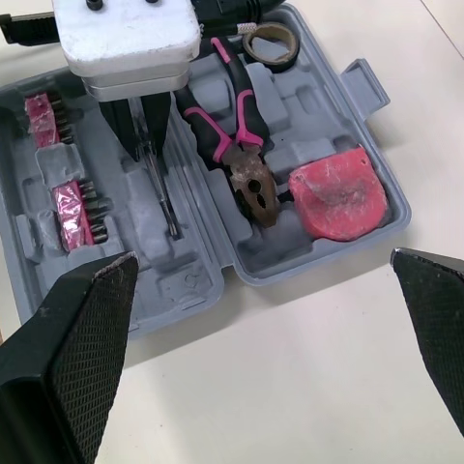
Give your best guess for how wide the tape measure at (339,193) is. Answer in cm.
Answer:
5.8
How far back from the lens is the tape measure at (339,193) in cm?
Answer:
24.1
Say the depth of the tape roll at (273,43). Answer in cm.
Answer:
29.3
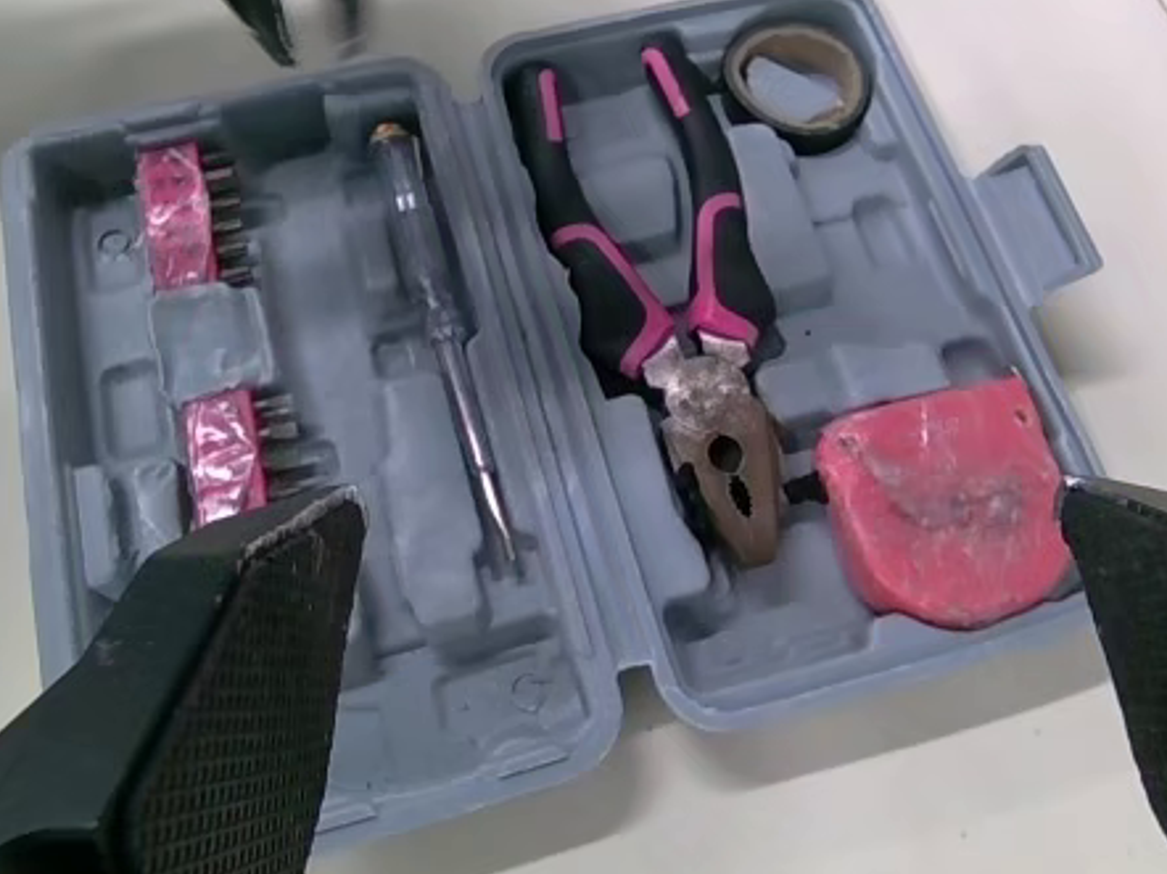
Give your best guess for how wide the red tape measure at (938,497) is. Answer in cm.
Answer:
5.6
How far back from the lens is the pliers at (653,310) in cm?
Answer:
26.2
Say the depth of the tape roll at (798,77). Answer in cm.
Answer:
30.5
